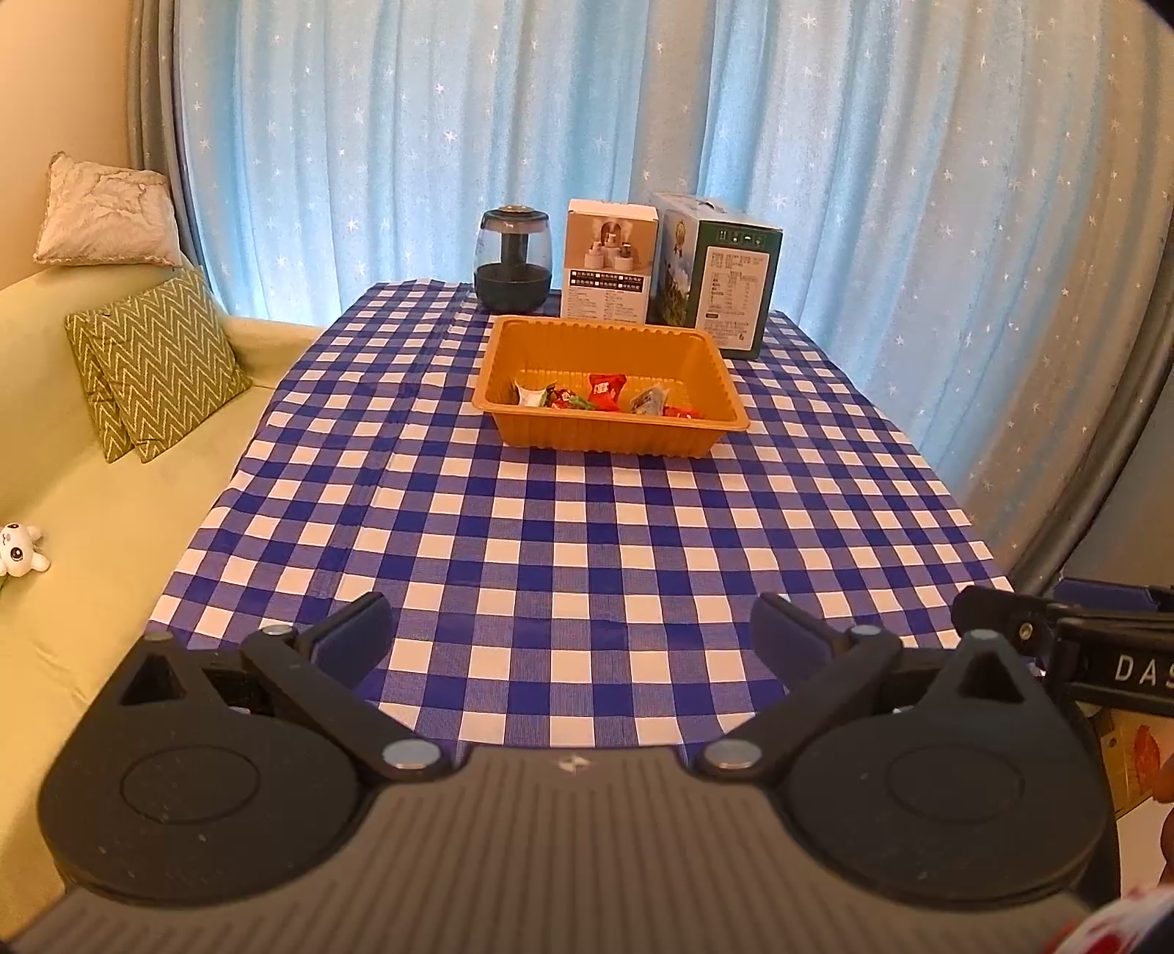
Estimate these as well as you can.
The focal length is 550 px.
Operator: Is the orange tray at (x=536, y=352) thinner than 600 millimetres in width? Write 1 for yes and 0 for no.
Robot: 1
Operator: relative to the orange tray at (x=536, y=352), is the green box at (x=715, y=269) left or right in the picture?
Robot: right
